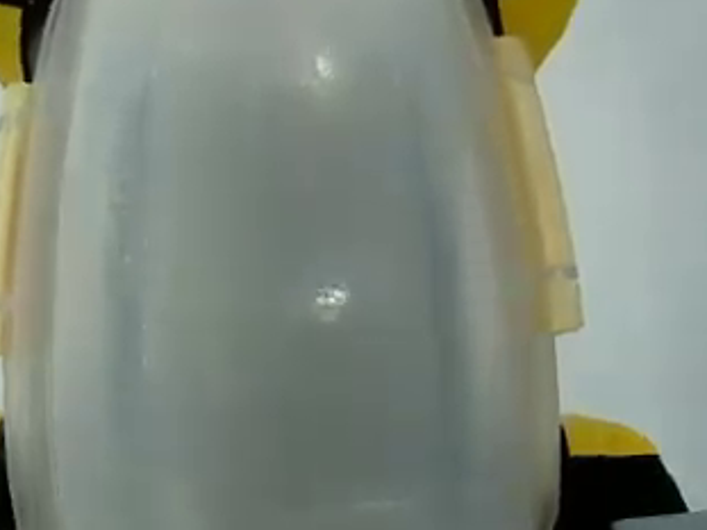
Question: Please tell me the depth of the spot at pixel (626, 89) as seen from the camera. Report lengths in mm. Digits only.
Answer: 171

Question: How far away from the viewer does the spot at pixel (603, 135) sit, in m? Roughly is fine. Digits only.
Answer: 0.17

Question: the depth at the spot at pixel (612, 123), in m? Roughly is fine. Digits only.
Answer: 0.17

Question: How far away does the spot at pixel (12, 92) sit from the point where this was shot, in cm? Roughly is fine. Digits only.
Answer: 10

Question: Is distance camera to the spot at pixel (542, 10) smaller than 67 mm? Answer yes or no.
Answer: no

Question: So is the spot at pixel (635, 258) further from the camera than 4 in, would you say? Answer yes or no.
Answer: yes

